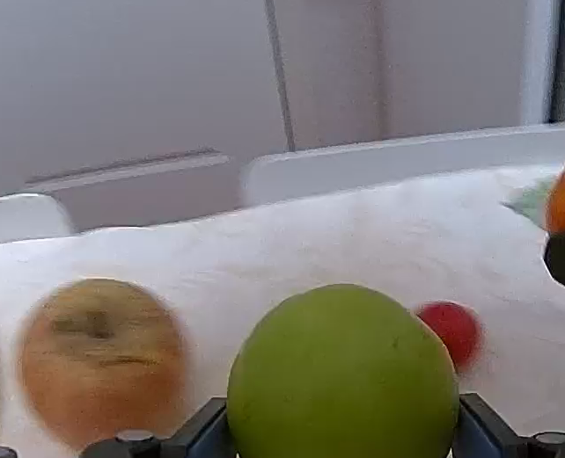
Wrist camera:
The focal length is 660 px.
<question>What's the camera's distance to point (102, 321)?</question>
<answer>242 mm</answer>
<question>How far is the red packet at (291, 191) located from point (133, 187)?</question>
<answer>Not visible</answer>
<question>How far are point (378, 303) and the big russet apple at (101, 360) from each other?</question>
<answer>131 mm</answer>
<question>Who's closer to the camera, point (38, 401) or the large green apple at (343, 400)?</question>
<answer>The large green apple at (343, 400)</answer>
